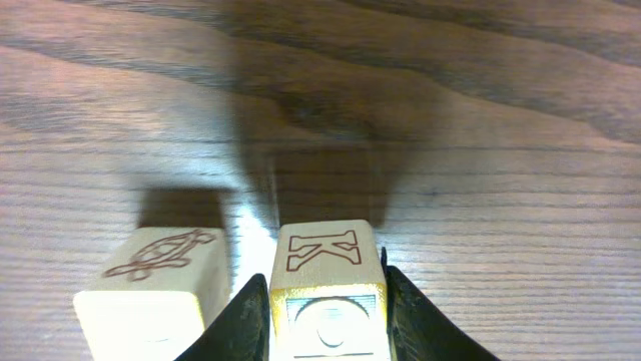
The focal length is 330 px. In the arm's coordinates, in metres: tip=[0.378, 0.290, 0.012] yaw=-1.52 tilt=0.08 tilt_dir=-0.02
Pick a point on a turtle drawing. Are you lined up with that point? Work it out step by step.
Turtle drawing: at (161, 255)
Where the gripper would land: (316, 298)
Gap right in the picture ≈ -0.044 m
Gap up in the picture ≈ 0.012 m
Picture right, in the arm's axes = (cos(yaw), sin(yaw)) = (cos(-1.52), sin(-1.52)) = (0.051, -0.999)
Picture up, in the arm's axes = (-sin(yaw), cos(yaw)) = (0.999, 0.051)
Move = gap right · picture right + gap up · picture up = -0.044 · (0.051, -0.999) + 0.012 · (0.999, 0.051) = (0.010, 0.045) m
Goal = tip + move = (0.378, 0.290) + (0.010, 0.045) = (0.388, 0.335) m
Distance to move = √(0.010² + 0.045²) = 0.046 m
Lined up (within 0.02 m)? 0.046 ≥ 0.02, so no
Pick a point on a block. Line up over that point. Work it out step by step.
Block: at (328, 289)
Where the gripper would land: (316, 298)
Gap right in the picture ≈ 0.004 m
Gap up in the picture ≈ 0.012 m
Picture right, in the arm's axes = (cos(yaw), sin(yaw)) = (cos(-1.52), sin(-1.52)) = (0.051, -0.999)
Picture up, in the arm's axes = (-sin(yaw), cos(yaw)) = (0.999, 0.051)
Move = gap right · picture right + gap up · picture up = 0.004 · (0.051, -0.999) + 0.012 · (0.999, 0.051) = (0.012, -0.003) m
Goal = tip + move = (0.378, 0.290) + (0.012, -0.003) = (0.390, 0.287) m
Distance to move = √(0.012² + (-0.003)²) = 0.012 m
Lined up to begin with (within 0.02 m)? 0.012 < 0.02, so yes
